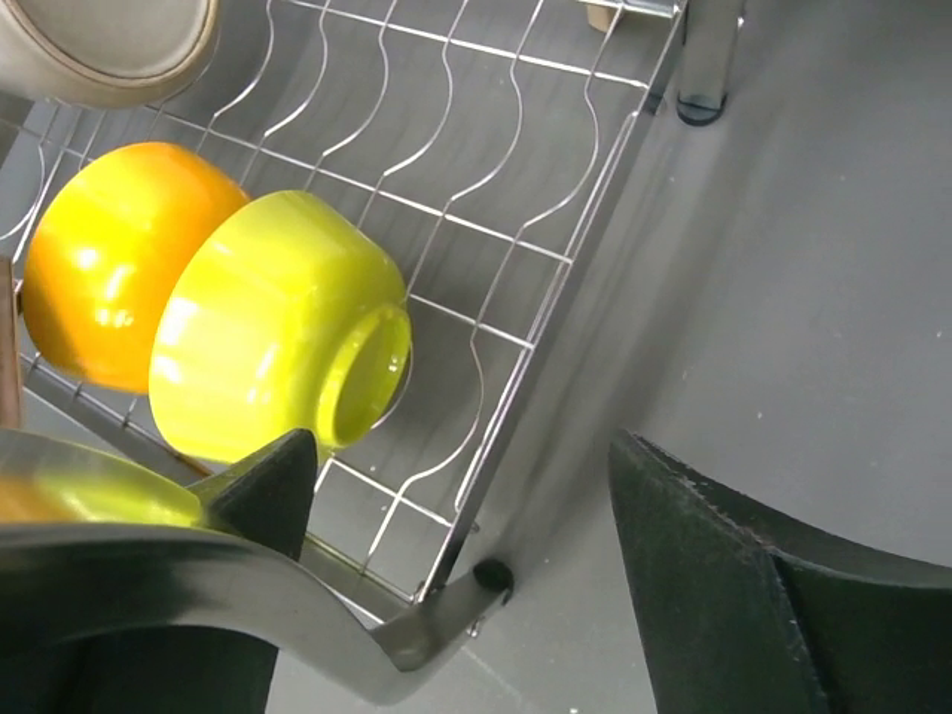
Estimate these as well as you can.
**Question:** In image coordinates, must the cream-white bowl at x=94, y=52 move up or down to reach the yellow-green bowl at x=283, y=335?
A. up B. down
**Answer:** B

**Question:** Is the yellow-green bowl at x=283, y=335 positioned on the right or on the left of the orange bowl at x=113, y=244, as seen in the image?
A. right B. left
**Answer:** A

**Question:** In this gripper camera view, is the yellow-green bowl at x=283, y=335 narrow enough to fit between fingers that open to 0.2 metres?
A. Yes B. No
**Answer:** A

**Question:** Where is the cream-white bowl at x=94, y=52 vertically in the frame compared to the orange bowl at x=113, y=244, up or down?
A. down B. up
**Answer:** B

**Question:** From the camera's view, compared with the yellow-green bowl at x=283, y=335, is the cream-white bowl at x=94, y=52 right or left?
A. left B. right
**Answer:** A

